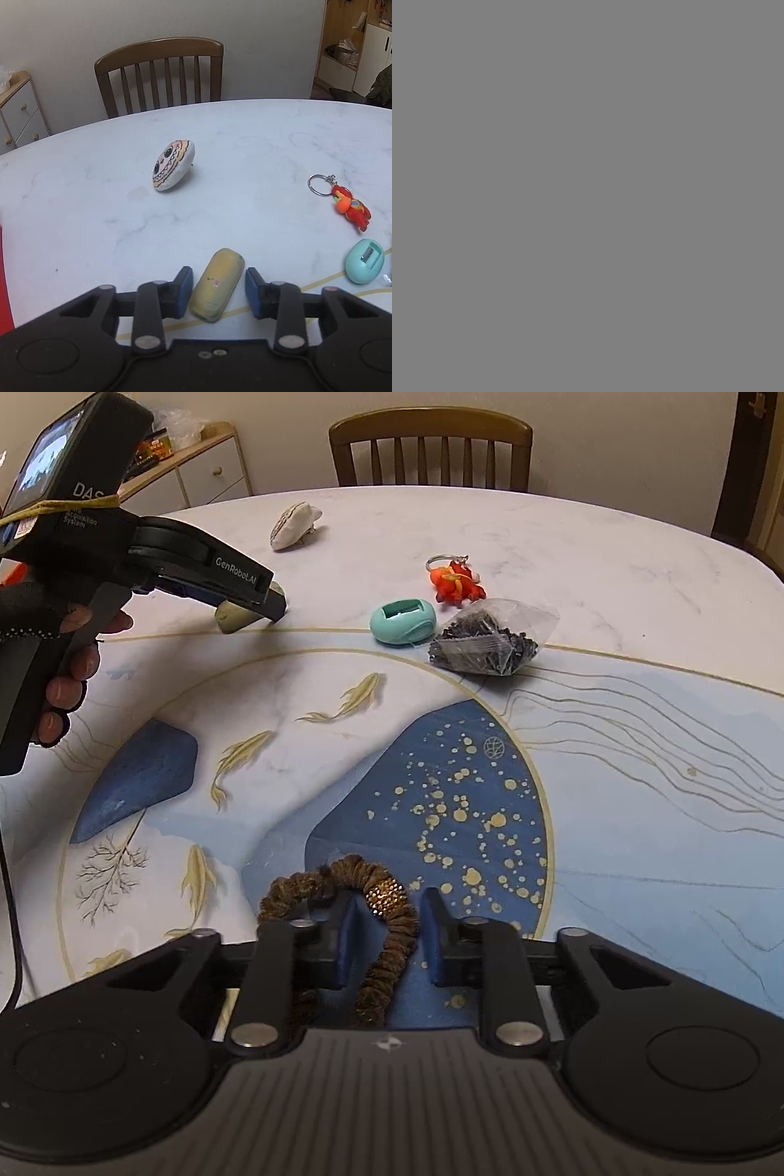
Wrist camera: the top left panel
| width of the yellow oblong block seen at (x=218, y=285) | 0.024 m |
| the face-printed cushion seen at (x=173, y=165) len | 0.056 m |
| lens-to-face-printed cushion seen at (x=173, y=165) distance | 0.209 m |
